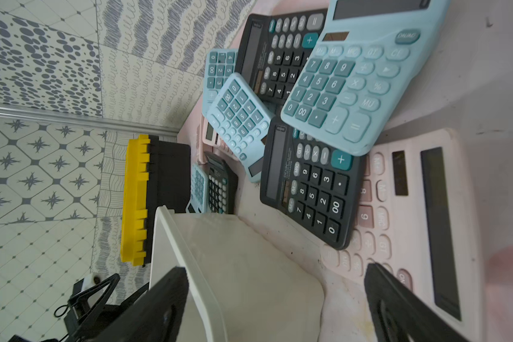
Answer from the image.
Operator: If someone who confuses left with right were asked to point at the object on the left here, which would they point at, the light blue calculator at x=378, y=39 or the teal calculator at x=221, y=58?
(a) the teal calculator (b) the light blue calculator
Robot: (b)
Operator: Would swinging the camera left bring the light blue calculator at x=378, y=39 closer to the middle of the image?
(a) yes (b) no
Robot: (b)
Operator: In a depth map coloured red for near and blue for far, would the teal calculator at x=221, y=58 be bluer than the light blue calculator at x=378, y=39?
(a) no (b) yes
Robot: (b)
